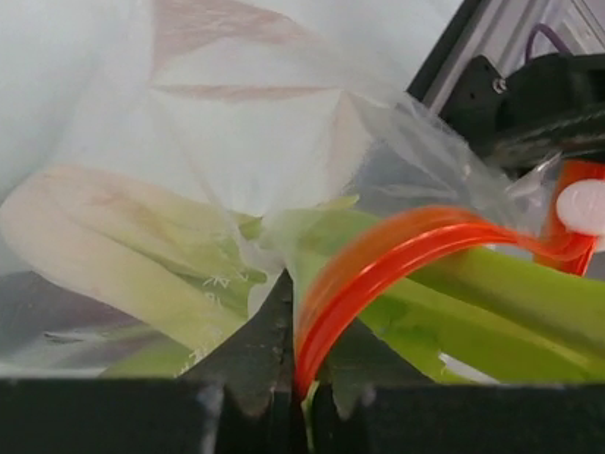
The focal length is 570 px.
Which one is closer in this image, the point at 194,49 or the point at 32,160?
the point at 32,160

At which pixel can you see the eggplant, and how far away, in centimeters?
(30, 318), 31.6 centimeters

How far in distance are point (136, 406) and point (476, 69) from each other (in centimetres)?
55.5

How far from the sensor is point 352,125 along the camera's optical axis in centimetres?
44.2

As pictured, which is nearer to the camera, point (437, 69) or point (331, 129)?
point (331, 129)

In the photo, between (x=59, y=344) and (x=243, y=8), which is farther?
(x=243, y=8)

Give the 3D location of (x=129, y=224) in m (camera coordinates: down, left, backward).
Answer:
(-0.002, 0.105, -0.347)

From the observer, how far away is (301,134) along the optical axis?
16.59 inches

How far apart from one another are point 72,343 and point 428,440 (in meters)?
0.33

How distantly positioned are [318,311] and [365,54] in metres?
0.40

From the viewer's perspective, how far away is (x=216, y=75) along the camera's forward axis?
0.40 metres

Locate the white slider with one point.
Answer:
(592, 210)

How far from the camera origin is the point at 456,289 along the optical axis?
5.23 inches

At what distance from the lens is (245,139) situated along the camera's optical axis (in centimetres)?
40.3

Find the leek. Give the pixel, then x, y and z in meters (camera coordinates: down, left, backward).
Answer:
[117, 237], at (0.006, 0.110, -0.343)

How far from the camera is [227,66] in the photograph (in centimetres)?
40.1

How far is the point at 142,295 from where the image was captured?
1.092ft

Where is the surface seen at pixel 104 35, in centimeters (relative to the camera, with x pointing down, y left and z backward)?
(-11.9, 12.3, -35.3)

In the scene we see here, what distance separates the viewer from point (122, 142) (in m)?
0.36

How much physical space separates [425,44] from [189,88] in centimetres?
23.9

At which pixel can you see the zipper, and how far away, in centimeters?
(380,259), 10.8 centimeters
